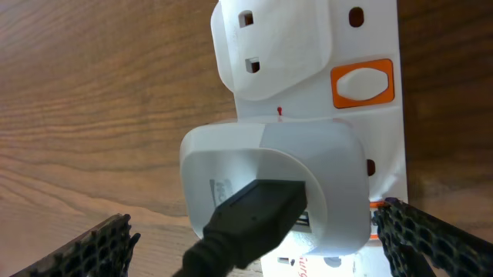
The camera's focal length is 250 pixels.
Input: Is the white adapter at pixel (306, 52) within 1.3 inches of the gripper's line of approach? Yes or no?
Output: no
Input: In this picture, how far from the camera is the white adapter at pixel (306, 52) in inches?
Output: 3.7
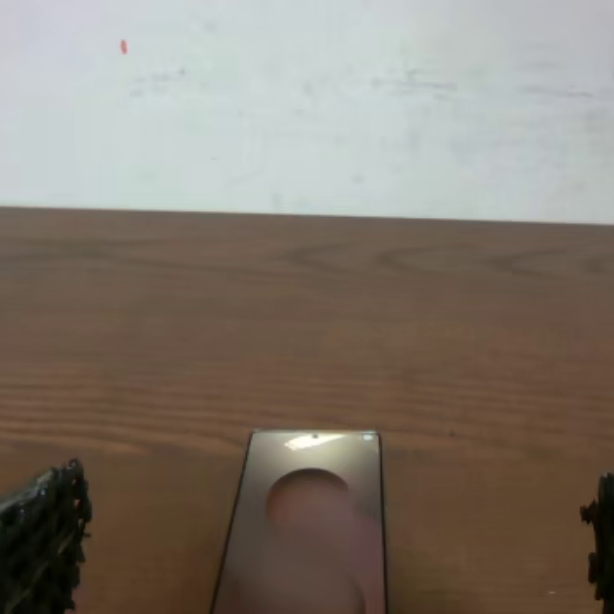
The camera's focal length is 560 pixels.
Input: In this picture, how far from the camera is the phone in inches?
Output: 10.6
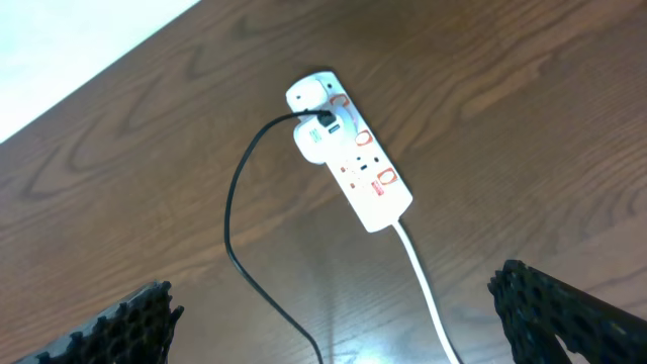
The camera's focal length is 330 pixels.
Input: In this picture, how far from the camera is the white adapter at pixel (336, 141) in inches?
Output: 14.5
